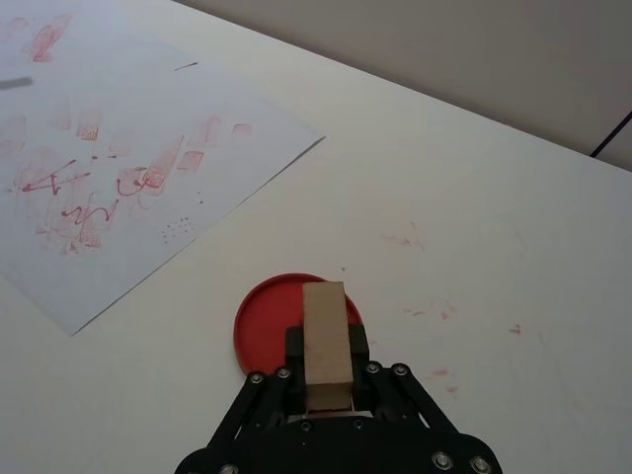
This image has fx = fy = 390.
### Between the spot at pixel column 228, row 353 and the spot at pixel column 552, row 57, how much farther out is the latter? (Unit: cm)
Around 11.2 cm

### Between the spot at pixel column 555, row 355 and the spot at pixel column 610, row 171, how much farther out is the latter? (Unit: cm)
Around 8.6 cm

### Between the spot at pixel column 429, row 353 and the spot at pixel column 251, row 192, how much farther out is the latter? (Unit: cm)
Around 3.6 cm

### Give the depth of the table @ column 474, row 197 relative to the camera. (Unit: cm)
Around 28.2 cm

### Checking: how far is the spot at pixel column 573, row 310 from my camera right now? (Unit: cm)
Around 24.9 cm

